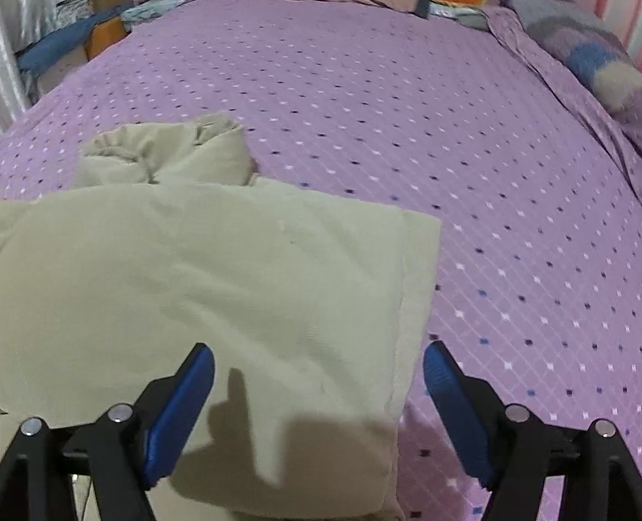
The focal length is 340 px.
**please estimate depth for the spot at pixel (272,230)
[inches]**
7.7 inches.

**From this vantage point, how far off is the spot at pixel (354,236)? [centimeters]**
20.9 centimeters.

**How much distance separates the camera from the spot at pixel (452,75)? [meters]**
0.626 meters.

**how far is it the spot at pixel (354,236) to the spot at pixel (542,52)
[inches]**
42.9 inches.

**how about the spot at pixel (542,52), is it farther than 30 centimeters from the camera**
Yes.

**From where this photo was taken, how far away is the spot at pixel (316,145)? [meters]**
0.426 meters.

